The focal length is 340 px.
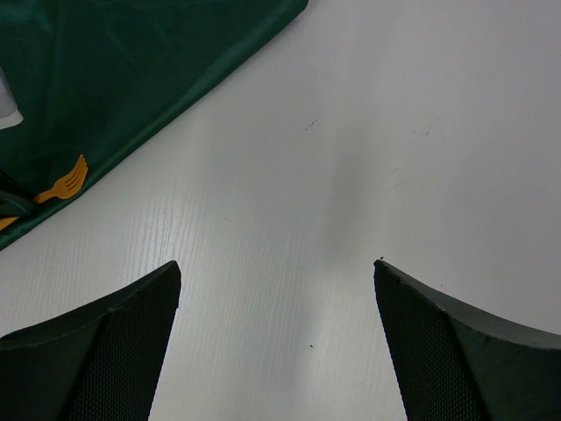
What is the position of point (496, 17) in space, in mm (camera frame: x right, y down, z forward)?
(196, -175, 305)

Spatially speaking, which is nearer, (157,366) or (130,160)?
(157,366)

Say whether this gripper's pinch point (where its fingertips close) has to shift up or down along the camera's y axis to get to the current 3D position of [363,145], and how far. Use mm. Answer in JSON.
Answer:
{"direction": "up", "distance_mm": 81}

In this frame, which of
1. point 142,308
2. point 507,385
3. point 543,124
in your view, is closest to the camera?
point 507,385

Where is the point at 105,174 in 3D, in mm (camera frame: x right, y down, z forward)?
(-165, -35, 324)

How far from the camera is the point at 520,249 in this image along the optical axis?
305 mm

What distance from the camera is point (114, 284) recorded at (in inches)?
12.73

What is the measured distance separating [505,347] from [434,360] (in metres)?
0.03

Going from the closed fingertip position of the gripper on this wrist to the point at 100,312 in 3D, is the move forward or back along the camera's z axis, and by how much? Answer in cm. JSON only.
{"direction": "back", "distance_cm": 6.3}

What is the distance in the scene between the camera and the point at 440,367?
85mm

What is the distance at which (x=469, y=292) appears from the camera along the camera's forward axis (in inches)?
12.09

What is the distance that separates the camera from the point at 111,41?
0.32 metres

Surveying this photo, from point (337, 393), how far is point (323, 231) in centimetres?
15.0

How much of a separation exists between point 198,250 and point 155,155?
0.10m

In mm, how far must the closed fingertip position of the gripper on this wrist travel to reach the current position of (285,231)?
166

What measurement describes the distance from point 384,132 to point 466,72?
0.302 ft

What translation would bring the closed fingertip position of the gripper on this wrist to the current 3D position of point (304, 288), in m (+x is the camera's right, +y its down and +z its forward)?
(0.025, 0.050, 0.165)

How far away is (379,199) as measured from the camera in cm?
31.1

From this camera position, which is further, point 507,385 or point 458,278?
point 458,278

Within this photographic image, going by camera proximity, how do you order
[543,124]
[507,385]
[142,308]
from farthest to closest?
1. [543,124]
2. [142,308]
3. [507,385]

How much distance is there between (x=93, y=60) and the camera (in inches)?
12.62

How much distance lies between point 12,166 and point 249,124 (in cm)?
23.3

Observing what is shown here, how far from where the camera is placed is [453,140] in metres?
0.31

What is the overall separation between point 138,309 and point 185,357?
0.817 ft

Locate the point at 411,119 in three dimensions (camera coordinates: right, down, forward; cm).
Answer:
(12.0, -8.3, 30.9)

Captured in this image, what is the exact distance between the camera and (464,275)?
1.009ft

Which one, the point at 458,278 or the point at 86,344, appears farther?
the point at 458,278
